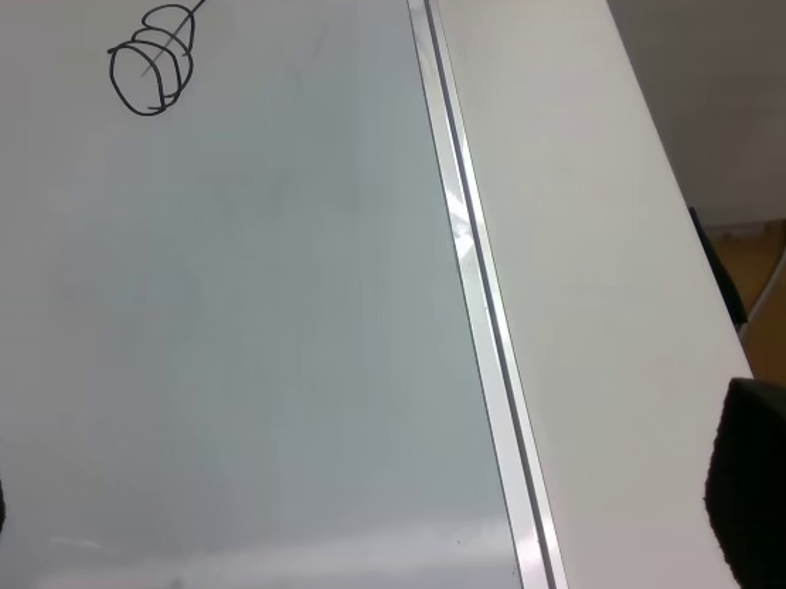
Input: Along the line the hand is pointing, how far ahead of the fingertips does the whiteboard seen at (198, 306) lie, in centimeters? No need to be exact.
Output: Approx. 27 centimeters.
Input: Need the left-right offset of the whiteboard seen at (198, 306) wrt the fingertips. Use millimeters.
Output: Left: 65 millimeters.
